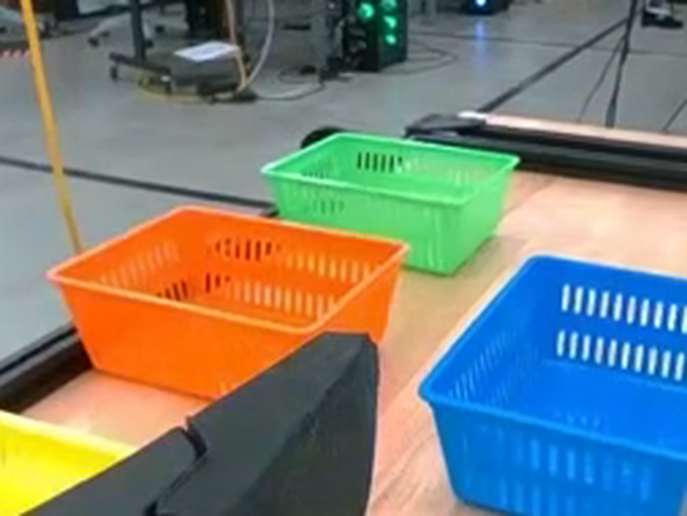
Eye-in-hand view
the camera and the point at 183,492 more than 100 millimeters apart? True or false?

false

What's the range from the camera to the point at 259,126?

396.0 centimeters

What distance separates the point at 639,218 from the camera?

65.8 centimeters

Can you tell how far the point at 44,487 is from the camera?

34.0 centimeters

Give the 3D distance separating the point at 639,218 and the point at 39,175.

309.1 centimeters

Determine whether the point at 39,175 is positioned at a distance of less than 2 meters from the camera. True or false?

false

